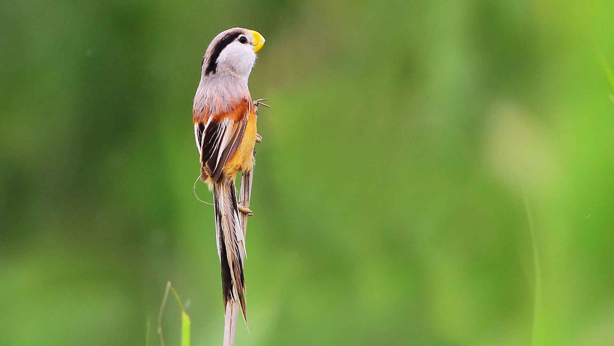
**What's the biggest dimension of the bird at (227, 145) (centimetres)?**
Roughly 18 cm at its longest.

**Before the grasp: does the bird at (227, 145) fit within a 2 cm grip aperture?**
No

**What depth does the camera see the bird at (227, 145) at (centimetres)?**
53 cm from the camera.

